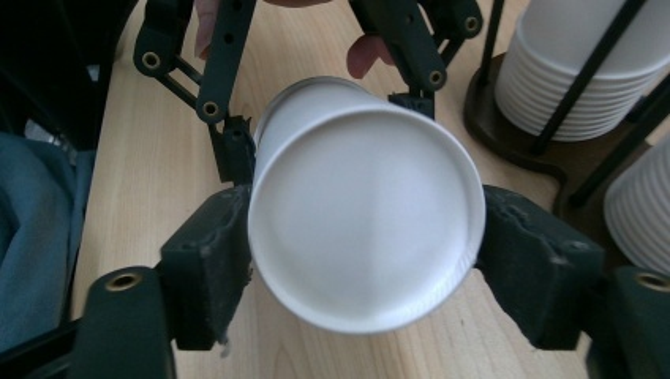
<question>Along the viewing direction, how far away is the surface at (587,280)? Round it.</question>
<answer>The surface at (587,280) sits about 6 cm away.</answer>
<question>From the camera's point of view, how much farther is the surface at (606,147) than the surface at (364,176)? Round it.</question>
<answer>13 cm.</answer>
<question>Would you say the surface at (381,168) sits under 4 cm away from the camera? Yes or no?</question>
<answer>No.</answer>
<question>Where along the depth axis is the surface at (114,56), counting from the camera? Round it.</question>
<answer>About 33 cm from the camera.</answer>
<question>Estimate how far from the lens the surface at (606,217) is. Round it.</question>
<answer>About 18 cm.</answer>
